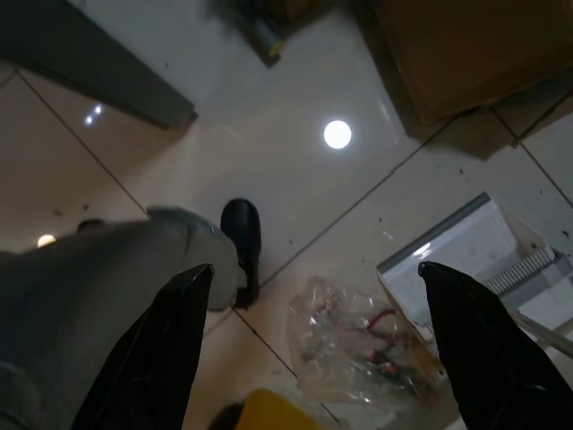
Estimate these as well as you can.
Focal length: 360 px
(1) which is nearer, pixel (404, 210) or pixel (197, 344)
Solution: pixel (197, 344)
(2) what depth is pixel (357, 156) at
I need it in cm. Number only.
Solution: 65.8
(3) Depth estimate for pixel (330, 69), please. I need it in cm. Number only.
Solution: 64.4
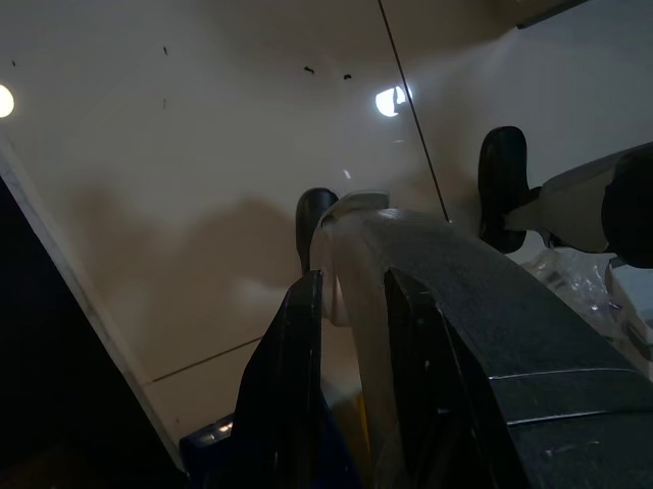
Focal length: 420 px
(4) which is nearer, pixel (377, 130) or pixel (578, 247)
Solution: pixel (578, 247)
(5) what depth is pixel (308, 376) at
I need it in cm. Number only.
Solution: 7.7
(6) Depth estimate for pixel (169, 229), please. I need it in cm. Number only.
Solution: 59.5
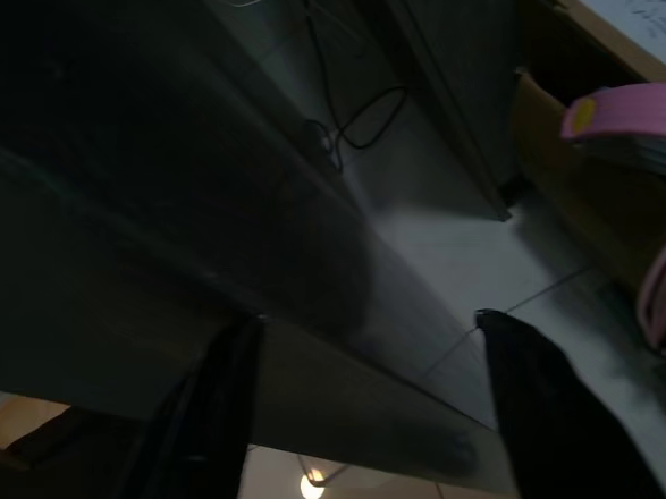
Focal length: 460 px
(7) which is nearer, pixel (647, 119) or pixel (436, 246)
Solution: pixel (647, 119)
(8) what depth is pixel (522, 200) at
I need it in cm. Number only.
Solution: 79.4
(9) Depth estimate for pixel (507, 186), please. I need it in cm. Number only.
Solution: 73.6
